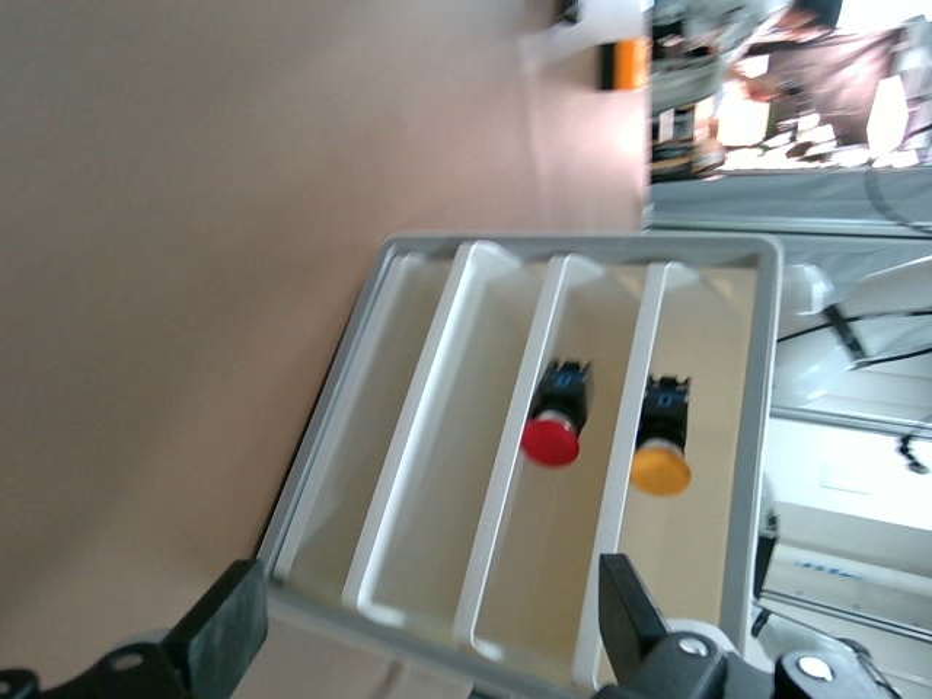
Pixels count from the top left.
The lateral move that lines the hand up with the red-capped button is 58 mm right.
The gripper's remaining advance to be level with the red-capped button is 183 mm.
